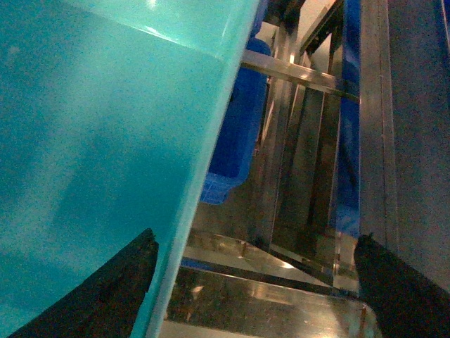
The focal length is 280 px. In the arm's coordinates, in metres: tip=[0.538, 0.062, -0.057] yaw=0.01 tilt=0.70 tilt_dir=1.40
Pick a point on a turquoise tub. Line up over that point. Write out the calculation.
Turquoise tub: at (116, 87)
Where the gripper would land: (227, 231)
Gap right in the image ≈ -0.075 m
Gap up in the image ≈ 0.091 m
Image right, in the arm's axes = (cos(yaw), sin(yaw)) = (cos(0.01), sin(0.01)) = (1.000, 0.010)
Image up, in the arm's axes = (-sin(yaw), cos(yaw)) = (-0.010, 1.000)
Move = gap right × image right + gap up × image up = -0.075 × (1.000, 0.010) + 0.091 × (-0.010, 1.000) = (-0.076, 0.090) m
Target = tip + move = (0.538, 0.062) + (-0.076, 0.090) = (0.462, 0.152) m
Length of the move = √((-0.076)² + 0.090²) = 0.118 m
Lined up already (within 0.02 m)? 0.118 ≥ 0.02, so no
